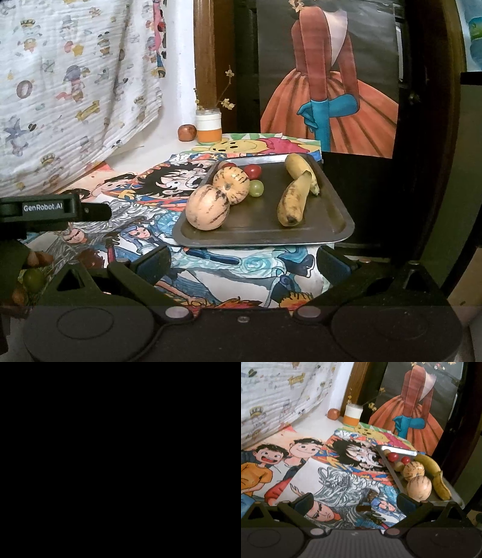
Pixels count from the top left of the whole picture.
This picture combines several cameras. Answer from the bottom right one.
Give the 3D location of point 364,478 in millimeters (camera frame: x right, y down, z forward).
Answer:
(7, 37, 262)

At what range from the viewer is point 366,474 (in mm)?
282

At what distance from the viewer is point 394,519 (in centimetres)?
17.8

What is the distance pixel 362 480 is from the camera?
0.25 meters

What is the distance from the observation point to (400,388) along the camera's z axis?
2.632ft

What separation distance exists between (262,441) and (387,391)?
843mm

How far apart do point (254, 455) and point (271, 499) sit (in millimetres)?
121

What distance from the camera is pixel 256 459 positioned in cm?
18.8

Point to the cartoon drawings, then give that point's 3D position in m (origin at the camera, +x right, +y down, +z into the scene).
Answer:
[336,481], at (-0.043, 0.037, 0.222)

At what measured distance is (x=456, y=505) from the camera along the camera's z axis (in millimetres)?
73

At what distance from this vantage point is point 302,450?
0.943 feet

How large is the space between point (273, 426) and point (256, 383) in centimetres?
12.3

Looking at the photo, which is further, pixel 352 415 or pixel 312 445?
pixel 352 415

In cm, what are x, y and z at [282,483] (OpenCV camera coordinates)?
(-12.3, 3.6, 17.2)

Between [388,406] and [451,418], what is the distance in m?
0.56

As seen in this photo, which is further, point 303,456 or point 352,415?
point 352,415

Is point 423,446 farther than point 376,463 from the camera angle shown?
Yes

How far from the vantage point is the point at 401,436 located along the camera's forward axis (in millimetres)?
959
